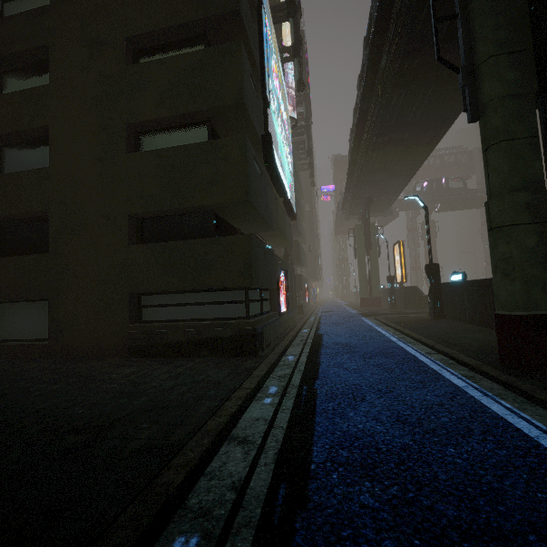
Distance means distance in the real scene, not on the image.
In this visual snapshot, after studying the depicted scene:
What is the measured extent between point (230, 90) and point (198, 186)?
3.08 meters

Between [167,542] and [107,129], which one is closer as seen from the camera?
[167,542]

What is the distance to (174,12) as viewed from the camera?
938 cm

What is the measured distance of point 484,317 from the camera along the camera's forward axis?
464 inches

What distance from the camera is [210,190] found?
8.74m

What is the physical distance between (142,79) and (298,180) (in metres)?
23.6

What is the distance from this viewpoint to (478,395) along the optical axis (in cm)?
459

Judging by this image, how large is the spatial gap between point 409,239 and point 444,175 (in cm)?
1951

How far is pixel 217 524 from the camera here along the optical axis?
7.20 feet

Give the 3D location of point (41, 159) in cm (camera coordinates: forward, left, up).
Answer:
(1070, 866, 426)

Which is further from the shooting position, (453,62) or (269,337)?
(453,62)

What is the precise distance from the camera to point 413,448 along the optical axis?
124 inches

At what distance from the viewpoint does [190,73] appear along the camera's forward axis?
359 inches

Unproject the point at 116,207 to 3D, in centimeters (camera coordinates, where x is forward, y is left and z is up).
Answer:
(928, 506, 213)

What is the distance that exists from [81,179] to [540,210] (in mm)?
12420

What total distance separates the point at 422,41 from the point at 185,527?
15.4 m

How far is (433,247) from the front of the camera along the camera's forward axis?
188ft

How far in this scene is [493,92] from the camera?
617cm

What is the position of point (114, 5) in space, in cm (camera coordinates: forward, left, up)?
(983, 539, 907)

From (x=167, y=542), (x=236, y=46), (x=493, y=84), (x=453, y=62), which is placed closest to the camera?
(x=167, y=542)

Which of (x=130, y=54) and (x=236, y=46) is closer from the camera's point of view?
(x=236, y=46)

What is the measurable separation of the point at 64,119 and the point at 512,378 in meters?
14.3

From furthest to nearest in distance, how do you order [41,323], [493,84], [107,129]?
[41,323], [107,129], [493,84]
